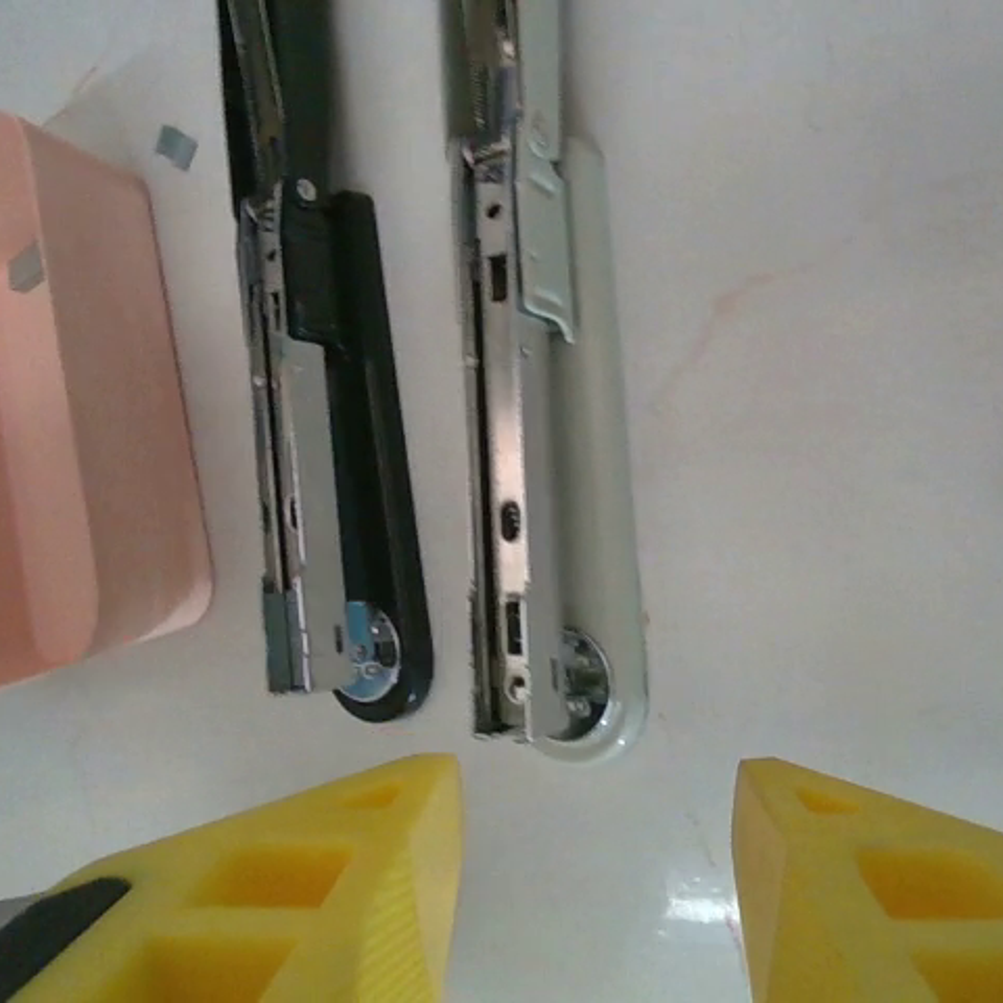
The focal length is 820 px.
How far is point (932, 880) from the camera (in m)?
0.07
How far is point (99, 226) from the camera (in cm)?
27.1
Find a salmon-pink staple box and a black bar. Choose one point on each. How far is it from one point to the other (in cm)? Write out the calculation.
Salmon-pink staple box: at (38, 418), depth ~ 32.8 cm
Black bar: at (352, 439), depth ~ 23.2 cm
Offset in the image plane ~ 15.5 cm
Depth offset = 32.8 - 23.2 = 9.6 cm
Total distance = sqrt(offset in the image plane**2 + depth offset**2) = sqrt(15.5**2 + 9.6**2) = 18.2 cm
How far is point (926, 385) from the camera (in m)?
0.17
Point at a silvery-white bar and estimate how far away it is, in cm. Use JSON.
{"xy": [561, 418], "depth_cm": 20.0}
